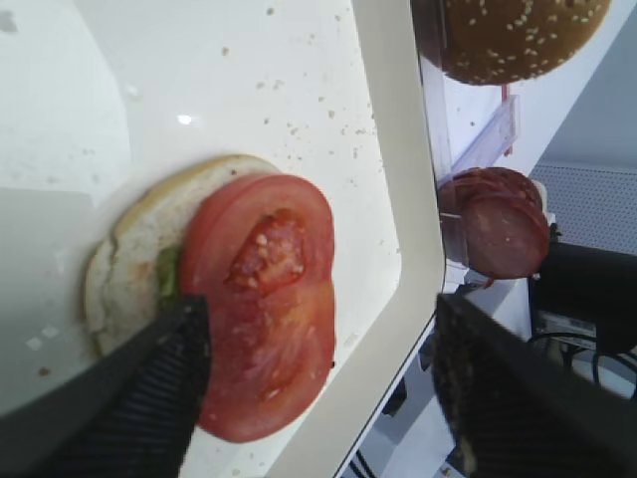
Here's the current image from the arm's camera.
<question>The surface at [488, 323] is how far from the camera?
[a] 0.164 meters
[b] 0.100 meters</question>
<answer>b</answer>
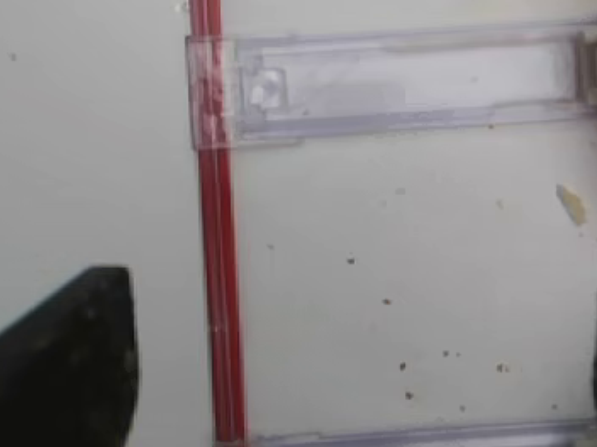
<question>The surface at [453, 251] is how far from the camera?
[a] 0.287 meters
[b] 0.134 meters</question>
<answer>a</answer>
